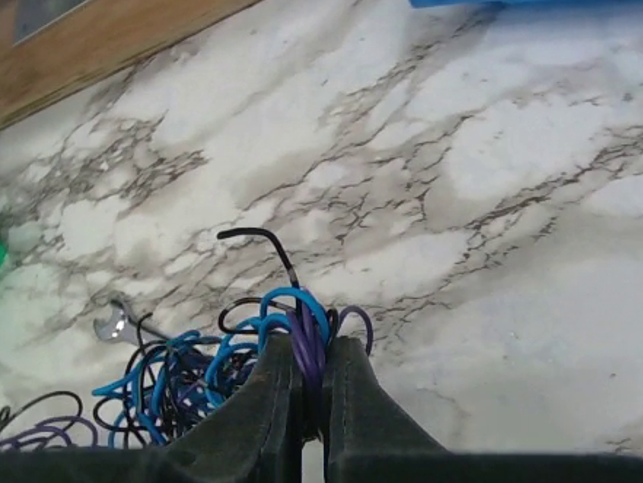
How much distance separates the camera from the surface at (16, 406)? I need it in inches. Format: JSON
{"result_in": 14}
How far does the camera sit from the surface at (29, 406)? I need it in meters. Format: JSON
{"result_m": 0.35}
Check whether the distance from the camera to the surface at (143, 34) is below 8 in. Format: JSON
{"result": false}
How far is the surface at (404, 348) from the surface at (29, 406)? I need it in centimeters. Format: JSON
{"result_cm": 25}
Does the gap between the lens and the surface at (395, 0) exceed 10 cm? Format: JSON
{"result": true}
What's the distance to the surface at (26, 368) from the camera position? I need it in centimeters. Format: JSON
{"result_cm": 36}
